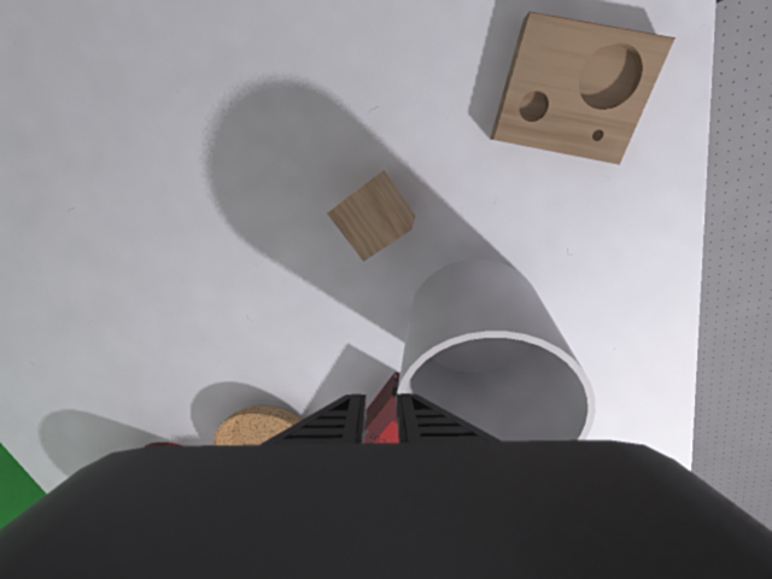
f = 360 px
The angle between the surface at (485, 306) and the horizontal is 90°.
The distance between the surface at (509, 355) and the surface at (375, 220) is 13 centimeters.
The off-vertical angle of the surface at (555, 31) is 90°.
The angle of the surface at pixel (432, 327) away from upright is 0°.
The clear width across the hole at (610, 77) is 3 centimeters.
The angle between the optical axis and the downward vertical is 25°.
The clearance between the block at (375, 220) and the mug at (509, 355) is 4 centimeters.
